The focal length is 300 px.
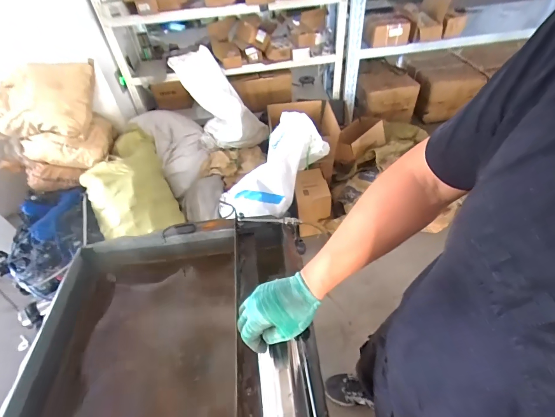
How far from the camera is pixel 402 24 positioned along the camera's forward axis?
1.82m

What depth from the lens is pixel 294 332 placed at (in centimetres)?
44.2

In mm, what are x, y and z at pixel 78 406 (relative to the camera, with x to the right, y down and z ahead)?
(-417, 415, 640)

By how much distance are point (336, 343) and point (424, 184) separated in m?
1.10

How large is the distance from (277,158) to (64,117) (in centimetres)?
115.2

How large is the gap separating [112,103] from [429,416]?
2085mm

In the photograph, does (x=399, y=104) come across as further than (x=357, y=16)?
Yes

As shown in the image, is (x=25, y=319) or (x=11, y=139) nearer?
(x=25, y=319)

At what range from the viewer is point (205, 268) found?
89.5 cm

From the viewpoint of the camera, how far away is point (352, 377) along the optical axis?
1192mm

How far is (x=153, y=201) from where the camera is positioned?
1600mm

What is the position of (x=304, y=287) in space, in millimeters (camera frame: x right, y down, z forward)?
(40, 117, 453)

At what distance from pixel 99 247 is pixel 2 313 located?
1.22 m

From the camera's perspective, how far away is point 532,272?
7.90 inches

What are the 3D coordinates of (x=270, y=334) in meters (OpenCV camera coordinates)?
(-0.011, 0.188, 0.454)

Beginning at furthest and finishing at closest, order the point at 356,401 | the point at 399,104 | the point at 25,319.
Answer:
the point at 399,104 > the point at 25,319 > the point at 356,401

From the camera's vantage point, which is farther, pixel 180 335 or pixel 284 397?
pixel 180 335

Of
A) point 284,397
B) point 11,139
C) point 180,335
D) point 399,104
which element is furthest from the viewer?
point 399,104

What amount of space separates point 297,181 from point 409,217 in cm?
116.1

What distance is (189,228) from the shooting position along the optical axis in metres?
0.82

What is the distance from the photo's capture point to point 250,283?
711mm

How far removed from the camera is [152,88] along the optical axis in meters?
2.18

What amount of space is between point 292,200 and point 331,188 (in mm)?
325
